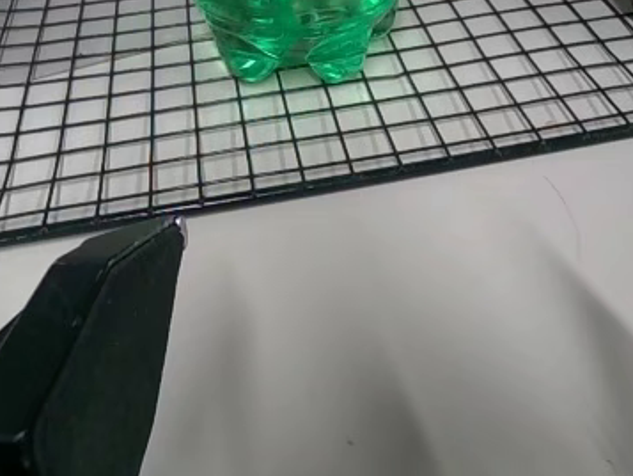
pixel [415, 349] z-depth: 6 inches.
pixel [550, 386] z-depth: 5 inches.
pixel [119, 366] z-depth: 3 inches.
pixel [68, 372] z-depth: 3 inches.
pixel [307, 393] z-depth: 6 inches.
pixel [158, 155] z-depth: 8 inches.
